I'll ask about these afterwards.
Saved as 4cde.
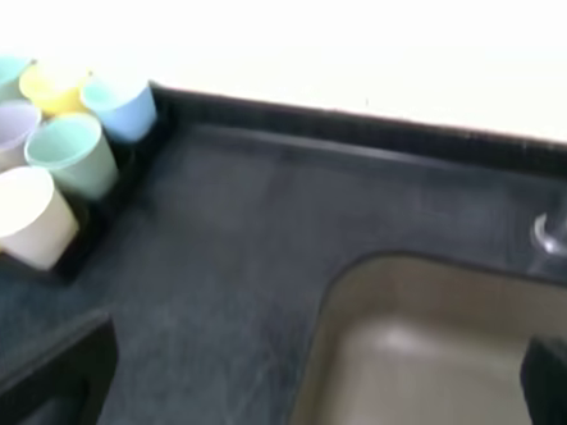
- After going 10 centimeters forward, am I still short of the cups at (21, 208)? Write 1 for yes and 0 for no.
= 1
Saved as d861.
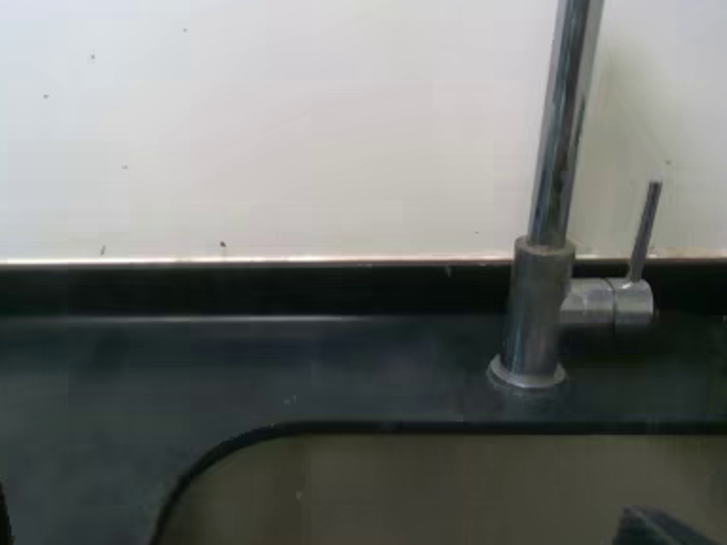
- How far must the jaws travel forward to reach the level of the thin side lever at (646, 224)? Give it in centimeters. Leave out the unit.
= 30.3
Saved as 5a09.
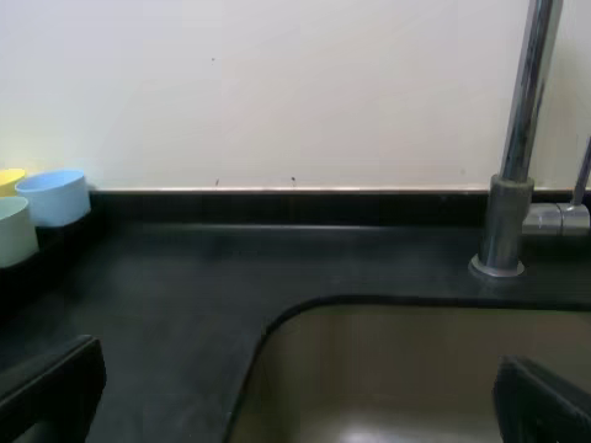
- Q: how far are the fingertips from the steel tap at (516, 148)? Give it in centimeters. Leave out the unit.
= 32.8
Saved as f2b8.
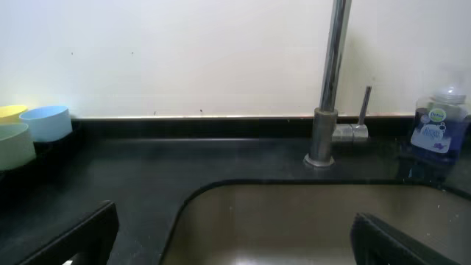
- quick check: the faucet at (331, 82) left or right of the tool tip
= right
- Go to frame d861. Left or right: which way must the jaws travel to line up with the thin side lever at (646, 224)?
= right
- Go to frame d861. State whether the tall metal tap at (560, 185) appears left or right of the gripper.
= right
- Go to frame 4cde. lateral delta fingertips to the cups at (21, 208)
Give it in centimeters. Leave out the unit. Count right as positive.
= -27.7
